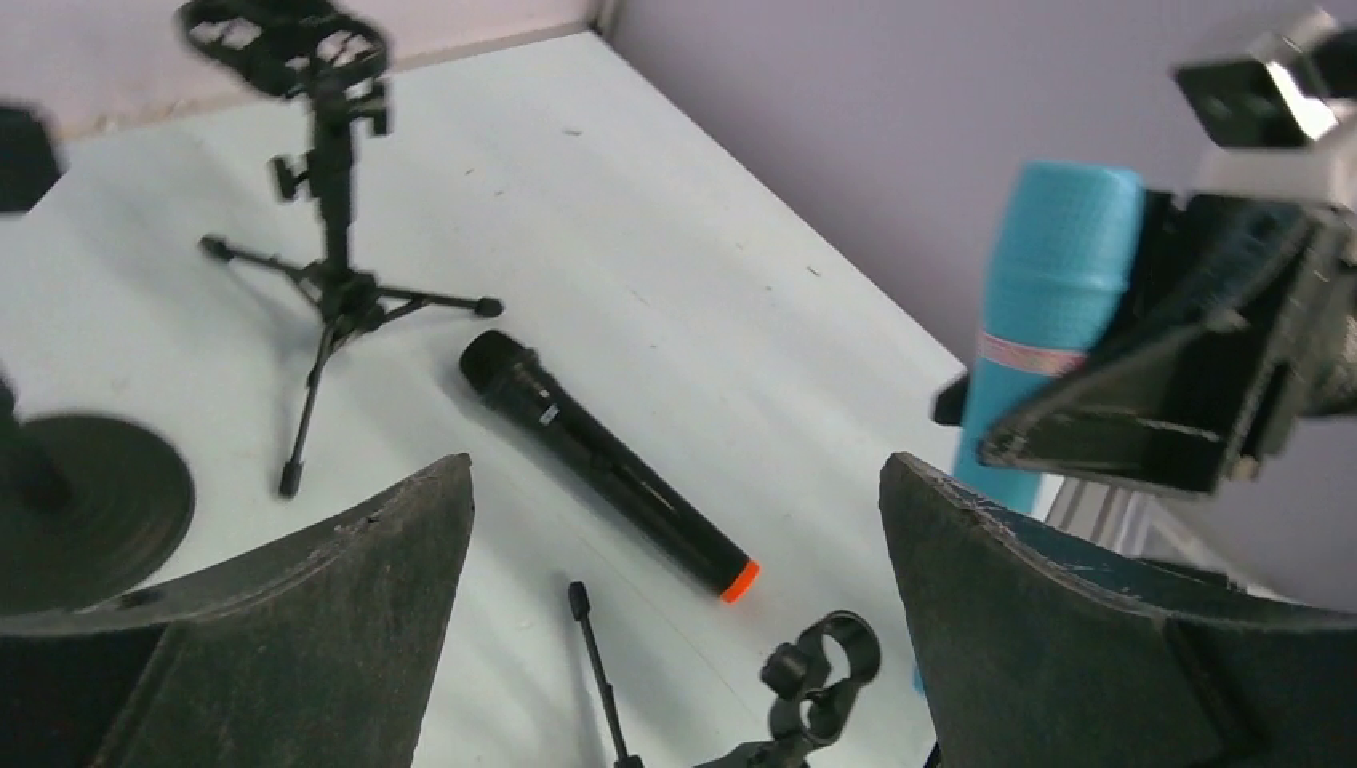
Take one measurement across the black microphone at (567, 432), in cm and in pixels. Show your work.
Physical span ≈ 23.7 cm
Endpoints: (473, 343), (738, 596)
Span in the image = √((738 − 473)² + (596 − 343)²) = 366 px
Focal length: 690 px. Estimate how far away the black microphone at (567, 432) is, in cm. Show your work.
Depth = focal length × physical span / span in the image = 690 × 23.7 / 366 = 44.7 cm
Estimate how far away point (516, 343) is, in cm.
45.8
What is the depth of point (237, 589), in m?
0.078
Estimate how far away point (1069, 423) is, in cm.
24.0
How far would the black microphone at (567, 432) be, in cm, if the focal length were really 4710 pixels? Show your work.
Depth = focal length × physical span / span in the image = 4710 × 23.7 / 366 = 305.0 cm
